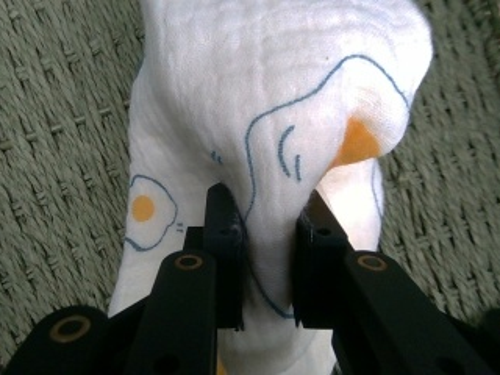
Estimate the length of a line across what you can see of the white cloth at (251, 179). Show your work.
True size ≈ 8.6 cm
Opposite edges: (132, 167), (382, 193)
Size in pixels = √((382 - 132)² + (193 - 167)²) = 251 px
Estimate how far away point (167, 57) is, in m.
0.09
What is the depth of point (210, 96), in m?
0.09
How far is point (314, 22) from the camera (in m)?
0.08
